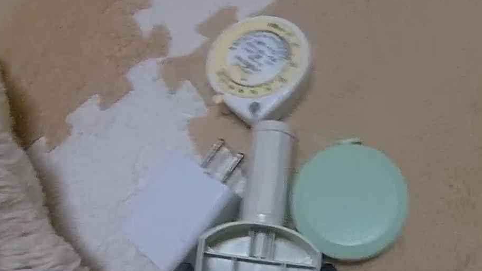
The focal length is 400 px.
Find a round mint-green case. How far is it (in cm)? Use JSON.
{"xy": [351, 199], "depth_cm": 16.2}
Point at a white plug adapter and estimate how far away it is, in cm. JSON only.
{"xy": [183, 212], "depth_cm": 16.7}
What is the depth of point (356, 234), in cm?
15.7
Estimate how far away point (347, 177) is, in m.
0.165
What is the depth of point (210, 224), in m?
0.165
